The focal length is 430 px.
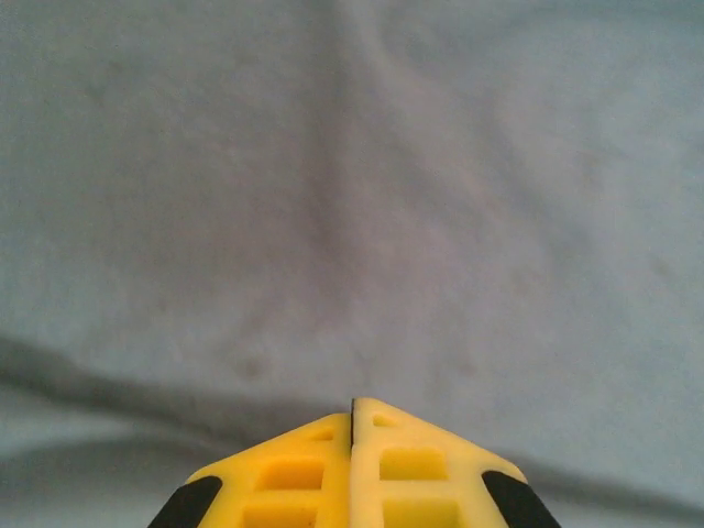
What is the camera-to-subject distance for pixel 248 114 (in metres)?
0.13

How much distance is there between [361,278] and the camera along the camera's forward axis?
141 mm

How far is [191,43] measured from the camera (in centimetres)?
12.2

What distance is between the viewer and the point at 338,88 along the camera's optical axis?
132 millimetres

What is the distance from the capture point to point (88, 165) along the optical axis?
0.12 metres

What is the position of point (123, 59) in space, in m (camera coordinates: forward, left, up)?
(0.119, 0.062, 0.057)

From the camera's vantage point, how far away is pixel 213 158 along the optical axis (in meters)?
0.13

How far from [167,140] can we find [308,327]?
0.07m

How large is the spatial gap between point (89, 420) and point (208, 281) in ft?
0.18

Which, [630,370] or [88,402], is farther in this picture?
[630,370]

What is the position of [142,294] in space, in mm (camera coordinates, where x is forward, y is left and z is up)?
(127, 60, -9)

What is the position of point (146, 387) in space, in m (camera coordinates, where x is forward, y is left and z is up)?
(0.130, 0.061, -0.037)

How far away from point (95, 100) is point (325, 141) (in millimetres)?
65

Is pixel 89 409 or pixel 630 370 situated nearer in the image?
pixel 89 409

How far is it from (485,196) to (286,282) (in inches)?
2.87

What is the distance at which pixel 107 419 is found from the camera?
5.08 inches

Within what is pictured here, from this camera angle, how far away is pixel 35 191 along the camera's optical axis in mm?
118

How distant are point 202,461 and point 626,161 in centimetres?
18.1

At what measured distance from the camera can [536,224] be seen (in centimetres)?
15.2

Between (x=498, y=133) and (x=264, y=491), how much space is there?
0.13m
